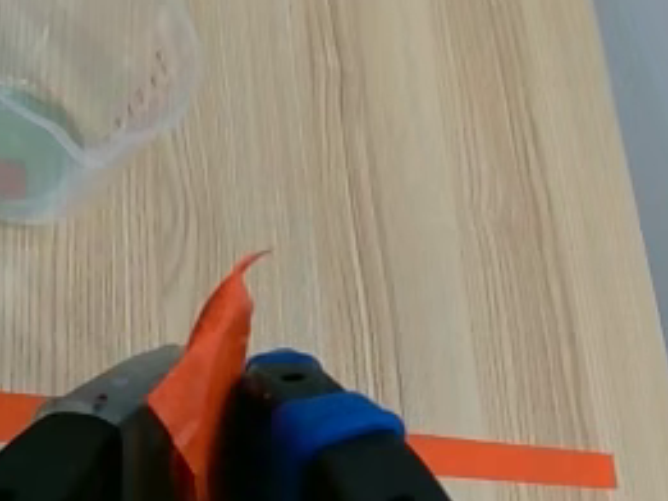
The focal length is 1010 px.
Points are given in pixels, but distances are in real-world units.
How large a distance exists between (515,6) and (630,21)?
0.38 meters

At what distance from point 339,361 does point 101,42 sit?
0.580ft

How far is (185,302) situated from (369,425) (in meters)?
0.35

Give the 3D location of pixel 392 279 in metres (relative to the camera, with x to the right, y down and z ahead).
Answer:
(0.030, 0.016, 0.512)

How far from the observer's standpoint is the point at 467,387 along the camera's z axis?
509 millimetres

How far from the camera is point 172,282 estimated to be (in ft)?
1.45

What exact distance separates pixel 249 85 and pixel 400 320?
0.14m

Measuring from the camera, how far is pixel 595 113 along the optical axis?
0.66 metres

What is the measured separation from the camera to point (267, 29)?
0.54 metres

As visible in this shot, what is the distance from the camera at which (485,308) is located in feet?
1.77

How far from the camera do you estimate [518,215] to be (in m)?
0.58

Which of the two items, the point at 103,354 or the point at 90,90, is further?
the point at 90,90

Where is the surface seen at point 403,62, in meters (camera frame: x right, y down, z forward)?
(0.039, -0.105, 0.582)

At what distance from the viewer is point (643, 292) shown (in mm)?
618

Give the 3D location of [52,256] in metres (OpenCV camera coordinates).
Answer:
(-0.117, 0.003, 0.417)

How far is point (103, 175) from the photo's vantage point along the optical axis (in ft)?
1.25

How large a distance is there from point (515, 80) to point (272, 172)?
20.5 centimetres

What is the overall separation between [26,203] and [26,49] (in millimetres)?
96

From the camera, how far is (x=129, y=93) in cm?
42.6
